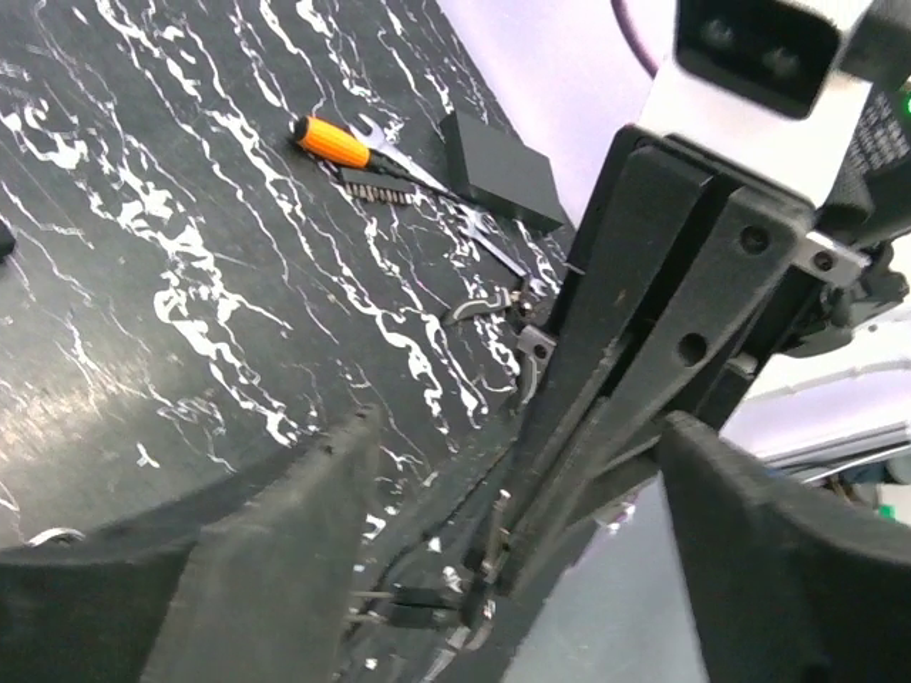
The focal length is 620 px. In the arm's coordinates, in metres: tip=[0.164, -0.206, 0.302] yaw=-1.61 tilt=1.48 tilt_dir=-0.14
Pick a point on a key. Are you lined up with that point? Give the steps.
Key: pixel (497, 545)
Spot straight below the gripper: (111, 583)
Gap right in the picture ≈ 0.017 m
Gap up in the picture ≈ -0.023 m, ignoring height (the point only appears above the landing spot because of the viewpoint)
Picture right, in the arm's axes = (cos(yaw), sin(yaw)) = (cos(-1.61), sin(-1.61)) = (-0.039, -0.999)
Picture up, in the arm's axes = (-sin(yaw), cos(yaw)) = (0.999, -0.039)
Move = gap right * picture right + gap up * picture up = 0.017 * (-0.039, -0.999) + (-0.023) * (0.999, -0.039) = (-0.024, -0.016) m
Target = tip + move = (0.164, -0.206) + (-0.024, -0.016) = (0.140, -0.222) m
Distance to move = sqrt((-0.024)^2 + (-0.016)^2) = 0.029 m
Lined up (within 0.02 m)? 0.029 >= 0.02, so no
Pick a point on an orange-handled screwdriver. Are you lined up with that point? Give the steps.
Orange-handled screwdriver: pixel (325, 138)
Spot straight below the gripper: (111, 583)
Gap right in the picture ≈ 0.038 m
Gap up in the picture ≈ 0.358 m
Picture right, in the arm's axes = (cos(yaw), sin(yaw)) = (cos(-1.61), sin(-1.61)) = (-0.039, -0.999)
Picture up, in the arm's axes = (-sin(yaw), cos(yaw)) = (0.999, -0.039)
Move = gap right * picture right + gap up * picture up = 0.038 * (-0.039, -0.999) + 0.358 * (0.999, -0.039) = (0.356, -0.052) m
Target = tip + move = (0.164, -0.206) + (0.356, -0.052) = (0.520, -0.258) m
Distance to move = sqrt(0.356^2 + (-0.052)^2) = 0.360 m
Lined up (within 0.02 m)? 0.360 >= 0.02, so no
